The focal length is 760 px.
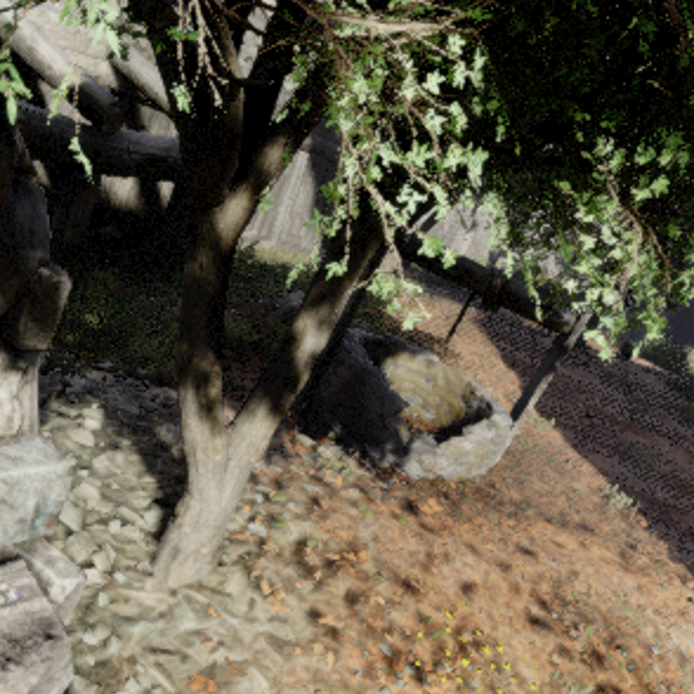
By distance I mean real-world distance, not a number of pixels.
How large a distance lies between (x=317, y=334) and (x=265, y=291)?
754 cm

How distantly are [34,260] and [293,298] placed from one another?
7.45 metres

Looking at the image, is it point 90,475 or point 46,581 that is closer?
point 46,581

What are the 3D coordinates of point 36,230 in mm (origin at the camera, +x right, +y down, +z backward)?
(-1192, -421, -2965)

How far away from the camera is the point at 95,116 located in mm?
10006

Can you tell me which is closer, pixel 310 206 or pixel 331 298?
pixel 331 298

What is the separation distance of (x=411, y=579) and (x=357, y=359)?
2.62m

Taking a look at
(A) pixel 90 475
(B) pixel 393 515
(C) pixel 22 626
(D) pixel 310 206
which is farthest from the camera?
(D) pixel 310 206

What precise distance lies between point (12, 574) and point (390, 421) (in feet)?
17.6

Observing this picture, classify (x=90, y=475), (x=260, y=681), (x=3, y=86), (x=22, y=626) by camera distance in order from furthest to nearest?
1. (x=90, y=475)
2. (x=260, y=681)
3. (x=22, y=626)
4. (x=3, y=86)

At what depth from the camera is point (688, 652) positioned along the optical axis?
5685mm

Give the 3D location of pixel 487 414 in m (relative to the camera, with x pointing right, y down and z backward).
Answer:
(1.45, 0.76, -7.88)

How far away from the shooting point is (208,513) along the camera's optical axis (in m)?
4.20

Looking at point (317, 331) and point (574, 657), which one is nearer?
point (317, 331)

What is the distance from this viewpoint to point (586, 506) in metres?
7.73

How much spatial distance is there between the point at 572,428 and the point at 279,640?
7023 millimetres

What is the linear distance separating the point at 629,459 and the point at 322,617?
679 cm

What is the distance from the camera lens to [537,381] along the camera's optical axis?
25.5 feet

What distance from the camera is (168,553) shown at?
4.30m

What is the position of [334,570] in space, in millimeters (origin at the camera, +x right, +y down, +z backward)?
(-90, 1520, -4896)

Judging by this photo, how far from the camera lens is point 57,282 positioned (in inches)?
118

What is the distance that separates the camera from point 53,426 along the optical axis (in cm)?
528

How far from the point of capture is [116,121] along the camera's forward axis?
33.6 feet
